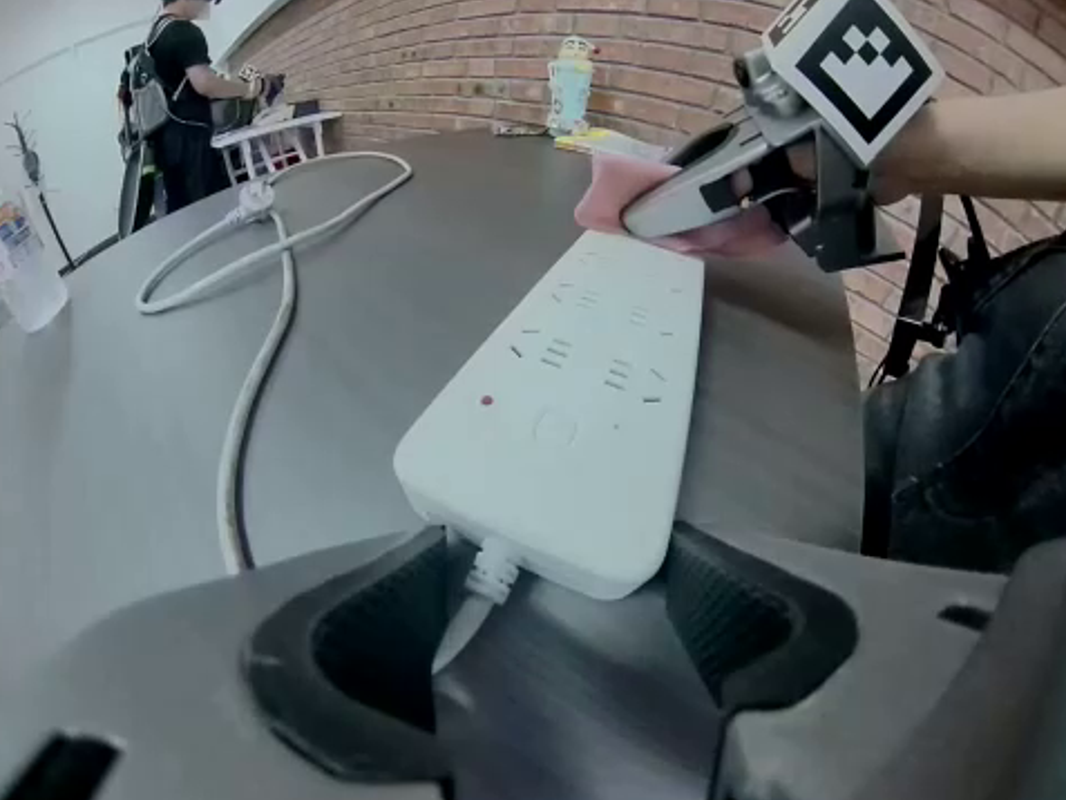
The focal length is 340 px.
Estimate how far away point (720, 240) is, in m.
0.205
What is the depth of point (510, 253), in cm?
24.9
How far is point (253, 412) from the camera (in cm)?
12.7
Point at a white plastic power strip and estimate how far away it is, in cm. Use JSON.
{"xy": [548, 450], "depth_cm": 9.9}
